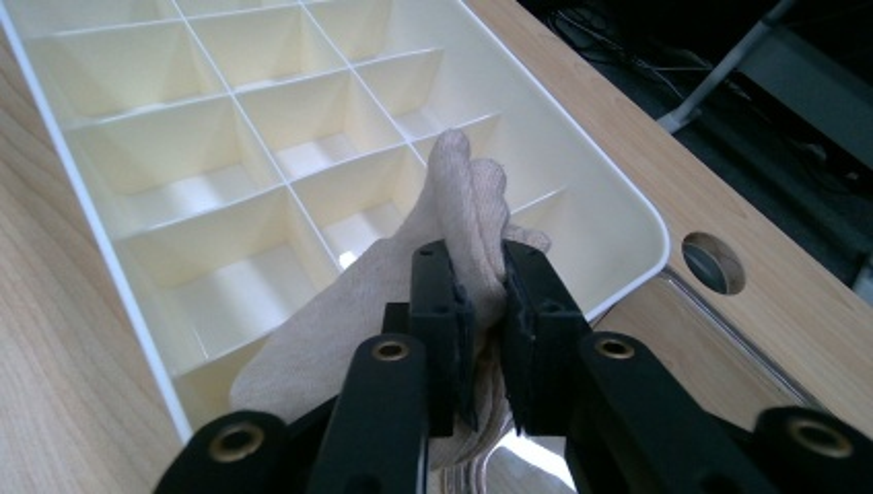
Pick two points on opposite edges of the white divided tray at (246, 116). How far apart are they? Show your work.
True span ≈ 19.6 cm
Edge pixels: (90, 220), (538, 86)
Apparent span = √((538 − 90)² + (220 − 86)²) = 468 px
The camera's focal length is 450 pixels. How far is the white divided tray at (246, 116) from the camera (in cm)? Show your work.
Depth = focal length × true span / apparent span = 450 × 19.6 / 468 = 18.8 cm
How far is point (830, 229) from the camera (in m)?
1.53
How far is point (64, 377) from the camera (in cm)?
17.7
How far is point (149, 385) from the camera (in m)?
0.18
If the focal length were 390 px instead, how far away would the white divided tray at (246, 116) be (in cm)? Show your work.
Depth = focal length × true span / apparent span = 390 × 19.6 / 468 = 16.3 cm
